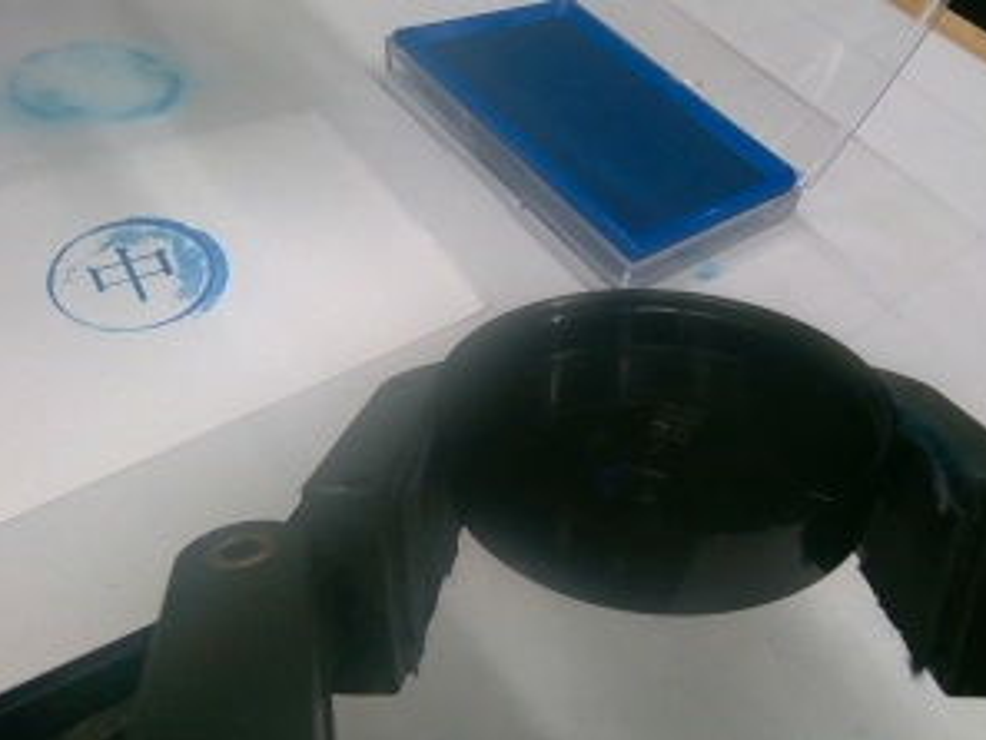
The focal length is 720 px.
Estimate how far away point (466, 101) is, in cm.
24.5
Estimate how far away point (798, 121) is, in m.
0.31
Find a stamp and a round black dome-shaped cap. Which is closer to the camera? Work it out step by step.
Stamp: at (137, 273), depth: about 19.2 cm
Round black dome-shaped cap: at (665, 426), depth: about 9.1 cm
Depths: 9.1 < 19.2
Closer: round black dome-shaped cap
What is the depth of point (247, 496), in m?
0.16
